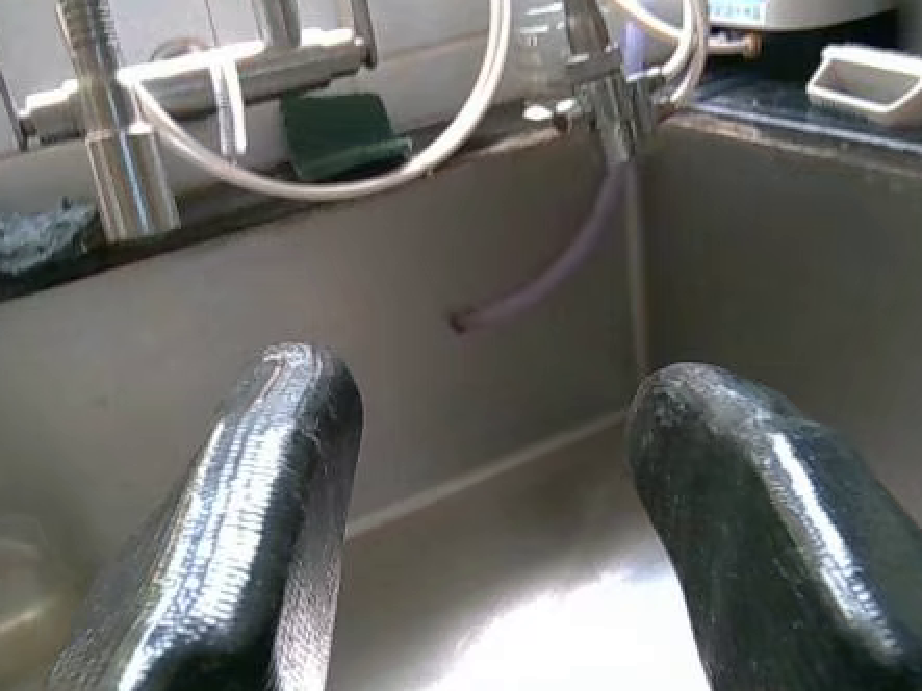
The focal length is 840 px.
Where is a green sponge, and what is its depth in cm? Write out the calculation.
Pixel: (342, 136)
Edge pixels: (288, 142), (390, 122)
Size in pixels = sqrt((390 - 288)^2 + (142 - 122)^2) = 104 px
Physical size ≈ 6.2 cm
Distance = focal length * physical size / size in pixels = 840 * 6.2 / 104 = 50.1 cm
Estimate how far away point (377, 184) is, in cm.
45.6
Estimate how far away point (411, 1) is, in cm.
50.8
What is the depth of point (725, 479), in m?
0.078
